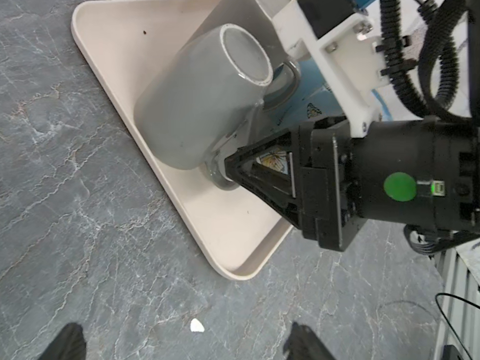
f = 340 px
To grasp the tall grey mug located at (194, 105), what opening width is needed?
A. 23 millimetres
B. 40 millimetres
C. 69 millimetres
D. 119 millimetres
C. 69 millimetres
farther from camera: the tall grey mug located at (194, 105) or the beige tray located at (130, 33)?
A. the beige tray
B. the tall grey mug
A. the beige tray
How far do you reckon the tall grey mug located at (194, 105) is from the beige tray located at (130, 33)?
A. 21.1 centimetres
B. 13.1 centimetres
B. 13.1 centimetres
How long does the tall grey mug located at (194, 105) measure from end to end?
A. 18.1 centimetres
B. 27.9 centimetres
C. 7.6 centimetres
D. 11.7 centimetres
D. 11.7 centimetres
